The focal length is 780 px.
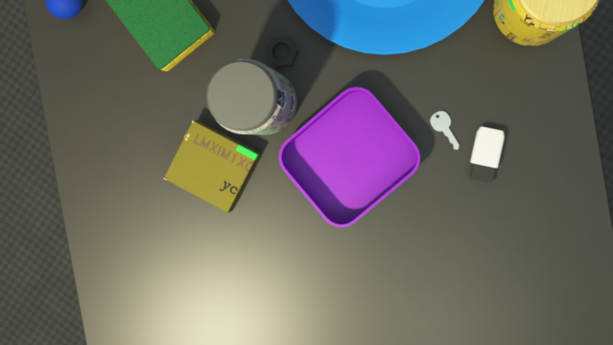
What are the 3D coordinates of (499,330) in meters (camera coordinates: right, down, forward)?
(0.216, 0.177, 0.871)

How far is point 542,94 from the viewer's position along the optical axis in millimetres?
855

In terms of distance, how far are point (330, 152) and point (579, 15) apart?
304mm

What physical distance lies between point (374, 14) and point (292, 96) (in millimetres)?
132

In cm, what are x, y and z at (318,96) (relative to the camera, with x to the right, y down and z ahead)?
(1.4, -8.5, 88.1)

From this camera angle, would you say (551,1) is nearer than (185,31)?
Yes

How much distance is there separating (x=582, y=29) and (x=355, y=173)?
38.46 inches

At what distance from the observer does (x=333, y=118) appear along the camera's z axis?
0.878 m

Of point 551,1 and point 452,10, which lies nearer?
point 551,1

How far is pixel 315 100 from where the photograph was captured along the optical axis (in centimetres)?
88.2

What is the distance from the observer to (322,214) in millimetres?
849

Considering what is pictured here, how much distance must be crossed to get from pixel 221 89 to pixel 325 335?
0.322 m

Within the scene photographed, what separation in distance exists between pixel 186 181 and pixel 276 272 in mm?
146

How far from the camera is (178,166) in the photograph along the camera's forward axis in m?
0.871

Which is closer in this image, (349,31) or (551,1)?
(551,1)

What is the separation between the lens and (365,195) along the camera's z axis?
34.55 inches

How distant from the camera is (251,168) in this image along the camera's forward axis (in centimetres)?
87.1

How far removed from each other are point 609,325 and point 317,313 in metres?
0.323

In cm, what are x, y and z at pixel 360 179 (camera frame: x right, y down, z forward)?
(6.1, 0.8, 87.7)

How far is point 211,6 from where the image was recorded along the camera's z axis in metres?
0.890

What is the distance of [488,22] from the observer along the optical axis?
0.858m
